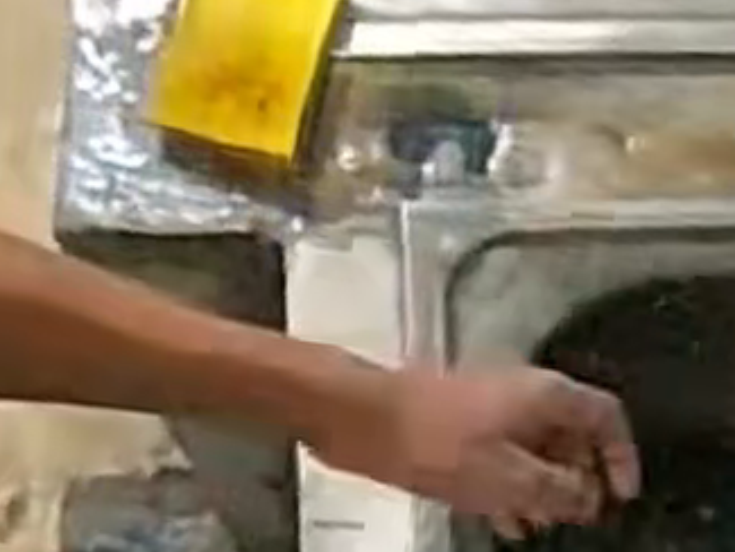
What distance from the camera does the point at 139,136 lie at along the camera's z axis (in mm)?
833

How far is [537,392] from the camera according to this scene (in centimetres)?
65.5

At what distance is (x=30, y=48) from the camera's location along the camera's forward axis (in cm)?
168.1

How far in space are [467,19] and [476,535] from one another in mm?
271

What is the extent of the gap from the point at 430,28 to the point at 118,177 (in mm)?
172

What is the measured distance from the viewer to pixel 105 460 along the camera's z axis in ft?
5.03

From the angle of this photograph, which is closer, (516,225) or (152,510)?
(516,225)

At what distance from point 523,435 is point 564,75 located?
0.790ft

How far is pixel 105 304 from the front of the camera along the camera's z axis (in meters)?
0.55

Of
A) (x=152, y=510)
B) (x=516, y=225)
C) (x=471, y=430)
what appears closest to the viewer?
(x=471, y=430)

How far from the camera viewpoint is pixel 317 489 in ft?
2.45

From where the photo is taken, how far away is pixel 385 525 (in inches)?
28.61

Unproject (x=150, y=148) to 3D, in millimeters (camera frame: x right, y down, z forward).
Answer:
(-107, -63, 831)

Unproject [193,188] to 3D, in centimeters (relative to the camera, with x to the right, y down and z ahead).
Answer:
(-8.5, -4.2, 82.0)

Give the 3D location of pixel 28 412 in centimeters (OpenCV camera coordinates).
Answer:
(-31.3, 12.7, 153.9)

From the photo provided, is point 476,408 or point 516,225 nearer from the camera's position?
point 476,408

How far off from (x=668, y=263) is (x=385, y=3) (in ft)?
0.66

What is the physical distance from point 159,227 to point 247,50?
3.73 inches

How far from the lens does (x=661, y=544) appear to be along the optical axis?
79.1 centimetres

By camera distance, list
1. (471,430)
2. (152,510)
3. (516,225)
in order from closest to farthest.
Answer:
(471,430) < (516,225) < (152,510)

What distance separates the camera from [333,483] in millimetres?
750

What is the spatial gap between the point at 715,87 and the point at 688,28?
0.03 m

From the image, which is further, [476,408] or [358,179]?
[358,179]
